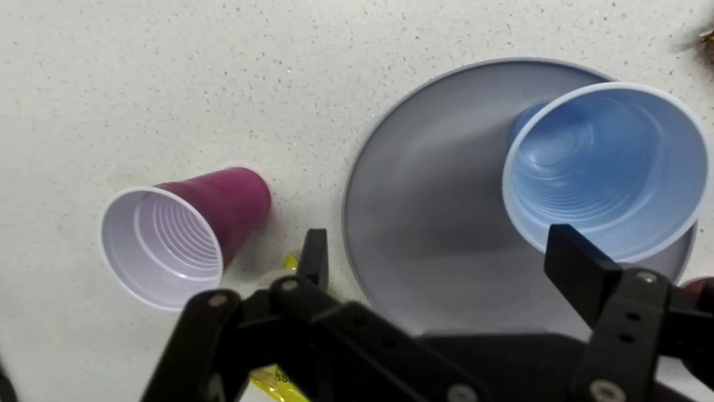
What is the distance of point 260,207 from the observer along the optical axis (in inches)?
13.82

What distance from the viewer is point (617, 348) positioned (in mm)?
79

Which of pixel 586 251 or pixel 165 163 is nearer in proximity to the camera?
pixel 586 251

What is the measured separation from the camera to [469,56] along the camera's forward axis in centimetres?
30.3

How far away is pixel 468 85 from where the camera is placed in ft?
0.992

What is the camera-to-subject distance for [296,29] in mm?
322

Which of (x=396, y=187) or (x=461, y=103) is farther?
(x=396, y=187)

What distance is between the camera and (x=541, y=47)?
0.957 feet

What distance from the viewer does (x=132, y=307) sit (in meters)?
0.455

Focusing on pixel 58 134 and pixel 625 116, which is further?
pixel 58 134

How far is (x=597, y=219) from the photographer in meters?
0.242

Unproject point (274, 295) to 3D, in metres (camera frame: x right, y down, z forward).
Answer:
(-0.023, 0.026, 0.108)

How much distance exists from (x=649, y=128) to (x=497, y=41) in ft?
0.401

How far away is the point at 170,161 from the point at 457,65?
27.2 centimetres

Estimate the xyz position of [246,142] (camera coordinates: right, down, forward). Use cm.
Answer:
(-10.1, -4.8, 36.2)

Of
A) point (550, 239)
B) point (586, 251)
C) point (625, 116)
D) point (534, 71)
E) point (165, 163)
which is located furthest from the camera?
point (165, 163)

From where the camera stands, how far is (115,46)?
0.358 metres

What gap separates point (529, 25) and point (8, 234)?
56.5cm

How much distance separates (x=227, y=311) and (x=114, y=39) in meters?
0.355

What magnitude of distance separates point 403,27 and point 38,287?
0.498 meters

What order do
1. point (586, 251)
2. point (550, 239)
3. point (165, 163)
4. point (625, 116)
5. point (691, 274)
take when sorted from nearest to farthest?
point (586, 251) → point (550, 239) → point (625, 116) → point (691, 274) → point (165, 163)

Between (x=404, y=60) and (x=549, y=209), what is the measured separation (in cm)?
15.2

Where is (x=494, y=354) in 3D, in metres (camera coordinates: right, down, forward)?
(0.029, 0.034, 0.087)
